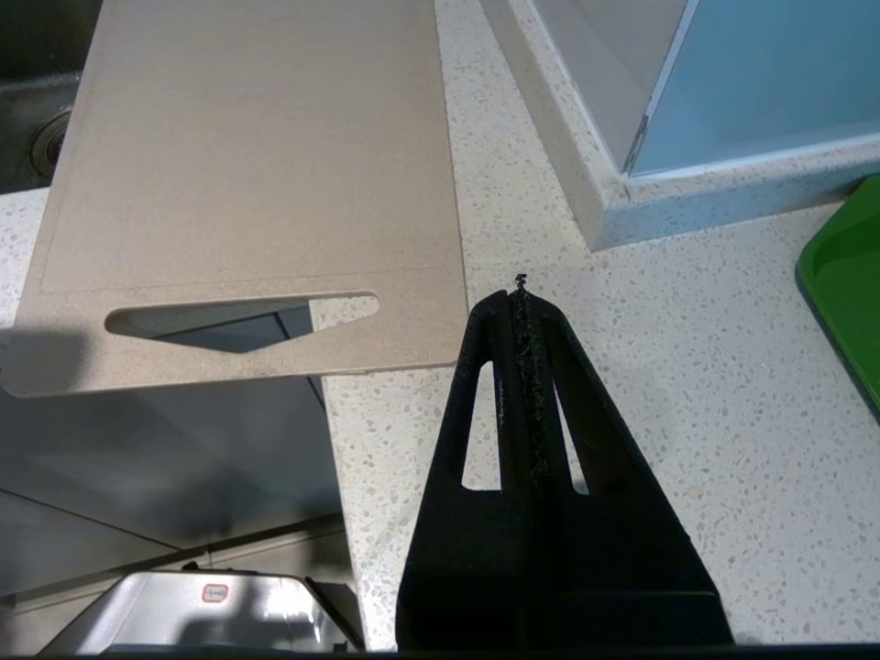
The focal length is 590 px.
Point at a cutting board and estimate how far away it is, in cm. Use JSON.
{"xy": [251, 186], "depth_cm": 37.4}
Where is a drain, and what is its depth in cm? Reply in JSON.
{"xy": [39, 140], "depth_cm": 64.6}
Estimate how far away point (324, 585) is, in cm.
85.8
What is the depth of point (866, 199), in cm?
37.8
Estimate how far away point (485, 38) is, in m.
0.459
